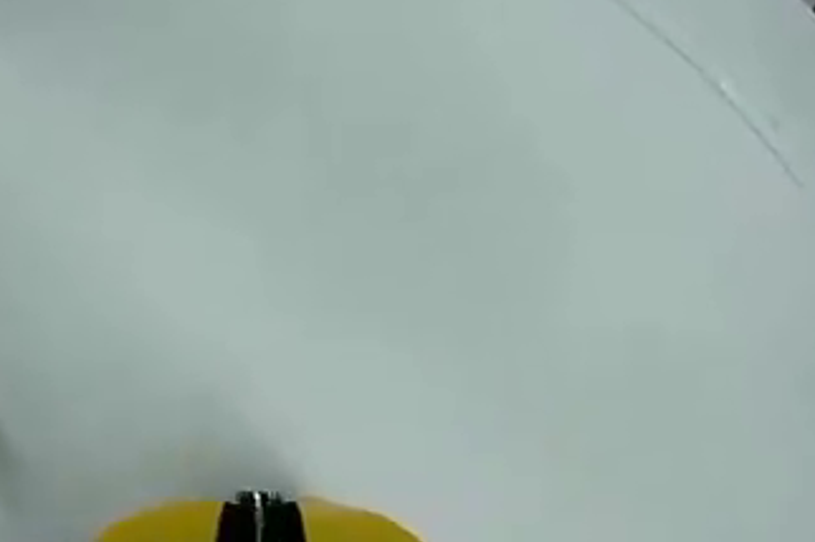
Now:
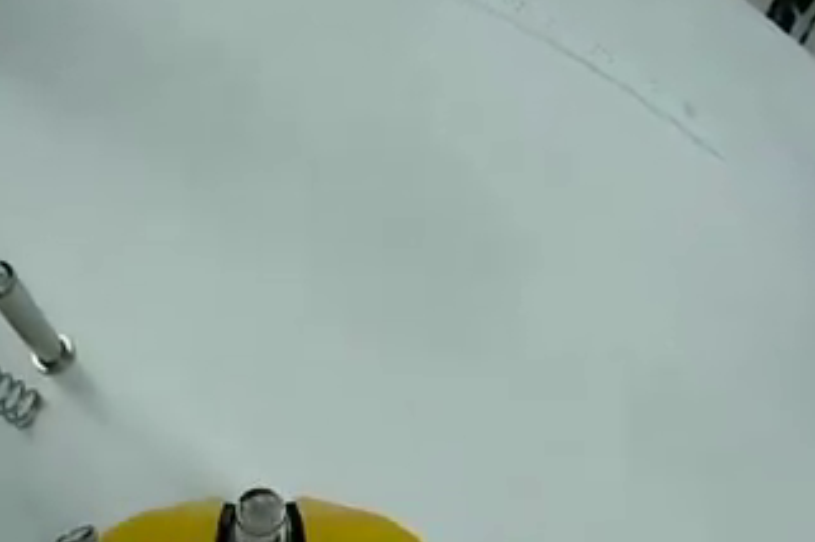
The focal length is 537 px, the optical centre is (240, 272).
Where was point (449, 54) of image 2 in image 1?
[514, 5]
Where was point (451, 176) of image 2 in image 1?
[517, 170]
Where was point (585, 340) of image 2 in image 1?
[656, 420]
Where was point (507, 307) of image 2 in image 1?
[573, 371]
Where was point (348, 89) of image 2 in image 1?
[387, 33]
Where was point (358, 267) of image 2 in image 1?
[385, 298]
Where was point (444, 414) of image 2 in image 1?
[476, 524]
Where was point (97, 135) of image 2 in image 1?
[44, 71]
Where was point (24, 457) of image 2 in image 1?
out of view
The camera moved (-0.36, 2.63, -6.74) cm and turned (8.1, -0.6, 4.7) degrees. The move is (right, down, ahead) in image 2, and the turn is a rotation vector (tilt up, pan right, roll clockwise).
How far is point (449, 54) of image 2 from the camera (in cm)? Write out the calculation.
Match in image 1: (514, 5)
Lens distortion: too large to triangulate
Estimated depth ~ 29.6 cm
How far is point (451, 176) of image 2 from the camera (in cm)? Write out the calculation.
Match in image 1: (517, 170)
Lens distortion: too large to triangulate
Estimated depth ~ 23.8 cm
